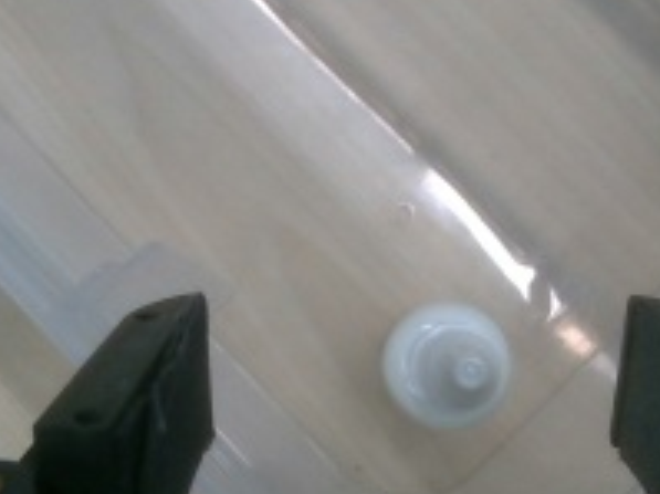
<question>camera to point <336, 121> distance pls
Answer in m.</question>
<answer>0.231</answer>
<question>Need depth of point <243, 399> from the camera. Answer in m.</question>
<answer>0.221</answer>
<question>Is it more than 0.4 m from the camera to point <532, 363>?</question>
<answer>No</answer>
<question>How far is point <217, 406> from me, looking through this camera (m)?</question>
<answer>0.221</answer>
